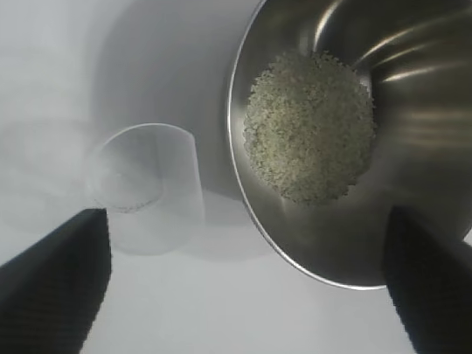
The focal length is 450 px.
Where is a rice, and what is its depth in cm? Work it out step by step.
Pixel: (309, 126)
Edge pixels: (308, 56), (308, 203)
Size in the image = 203 - 56 = 147 px
Actual size ≈ 11.9 cm
Depth = focal length · actual size / size in the image = 450 · 11.9 / 147 = 36.4 cm
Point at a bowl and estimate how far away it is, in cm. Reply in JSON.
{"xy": [375, 3], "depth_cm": 32.1}
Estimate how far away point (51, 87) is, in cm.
29.7
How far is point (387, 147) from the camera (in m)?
0.372
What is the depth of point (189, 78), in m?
0.335
